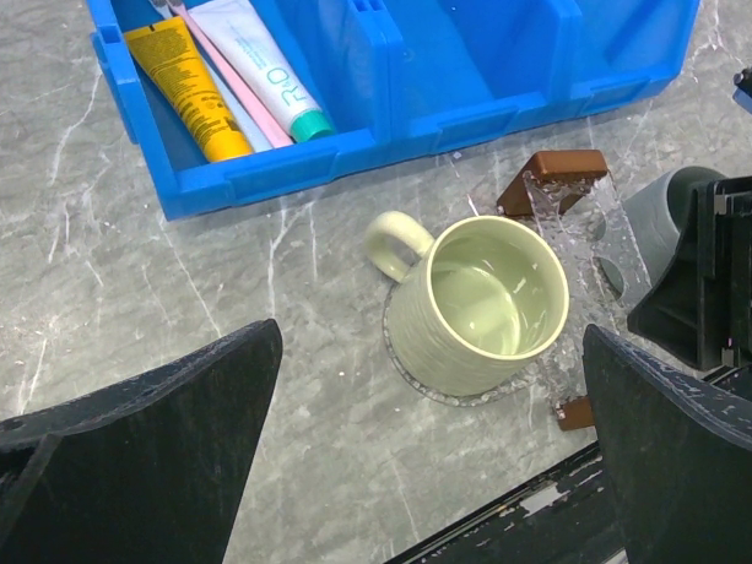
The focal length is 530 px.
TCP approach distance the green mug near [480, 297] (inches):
6.3
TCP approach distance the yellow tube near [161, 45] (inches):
11.4
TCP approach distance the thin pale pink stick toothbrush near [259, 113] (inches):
10.2
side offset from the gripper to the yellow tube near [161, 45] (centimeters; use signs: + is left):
20.9
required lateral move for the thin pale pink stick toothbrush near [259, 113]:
left
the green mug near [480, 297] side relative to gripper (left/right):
right
